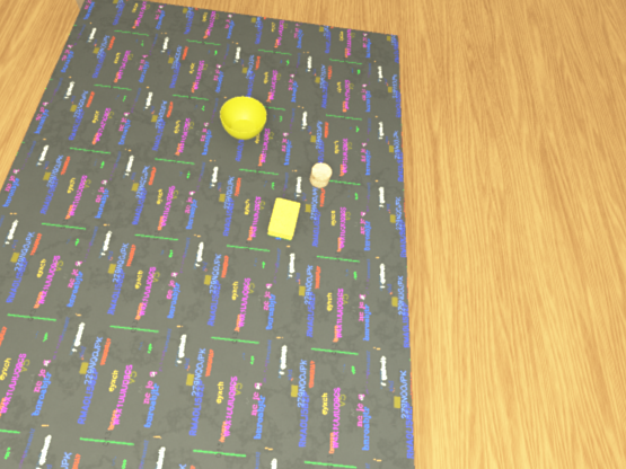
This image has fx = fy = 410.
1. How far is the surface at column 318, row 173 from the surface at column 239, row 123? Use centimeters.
about 31.3 cm
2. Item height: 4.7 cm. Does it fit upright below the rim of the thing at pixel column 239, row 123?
yep
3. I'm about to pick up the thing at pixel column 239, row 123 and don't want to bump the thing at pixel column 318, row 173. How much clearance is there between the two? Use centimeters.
about 19.5 cm
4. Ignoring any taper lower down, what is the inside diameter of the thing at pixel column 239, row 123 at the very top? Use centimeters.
about 13.6 cm
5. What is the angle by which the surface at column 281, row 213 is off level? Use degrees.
about 0°
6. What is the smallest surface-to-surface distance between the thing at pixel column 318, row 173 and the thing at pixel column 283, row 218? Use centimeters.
about 9.6 cm
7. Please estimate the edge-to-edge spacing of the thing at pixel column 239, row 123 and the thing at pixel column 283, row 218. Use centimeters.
about 21.5 cm
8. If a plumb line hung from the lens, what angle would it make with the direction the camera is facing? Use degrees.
about 26°
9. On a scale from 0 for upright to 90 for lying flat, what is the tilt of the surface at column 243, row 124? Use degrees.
about 87°
